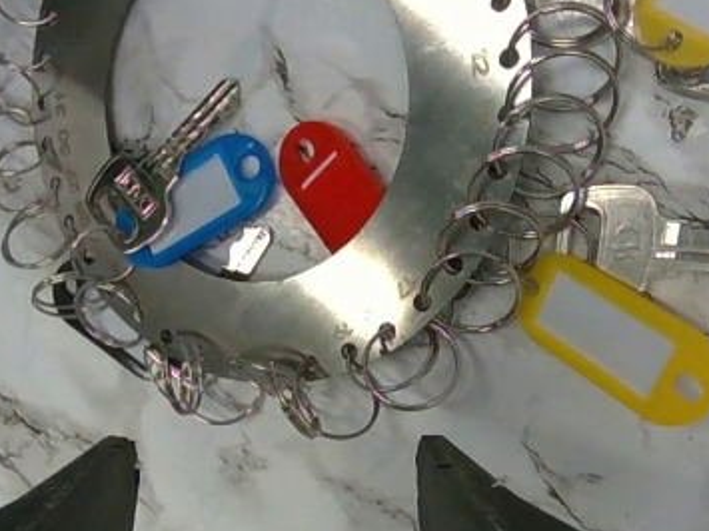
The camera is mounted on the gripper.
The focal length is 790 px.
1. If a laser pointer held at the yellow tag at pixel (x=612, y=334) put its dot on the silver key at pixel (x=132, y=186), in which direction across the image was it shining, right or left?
left
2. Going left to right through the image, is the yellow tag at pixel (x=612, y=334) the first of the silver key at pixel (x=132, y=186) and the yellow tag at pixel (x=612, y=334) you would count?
no
